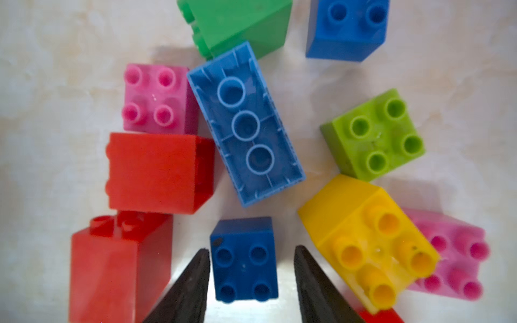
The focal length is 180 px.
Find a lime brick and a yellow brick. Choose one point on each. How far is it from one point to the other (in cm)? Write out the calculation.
Lime brick: at (374, 140), depth ≈ 8.3 cm
Yellow brick: at (369, 240), depth ≈ 6.6 cm
Gap in the image plane ≈ 3.8 cm
Depth gap = 8.3 - 6.6 = 1.7 cm
Total distance = sqrt(gap in the image plane^2 + depth gap^2) = sqrt(3.8^2 + 1.7^2) = 4.2 cm
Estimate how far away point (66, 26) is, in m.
0.112
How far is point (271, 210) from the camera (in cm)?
10.8
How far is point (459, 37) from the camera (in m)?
0.098
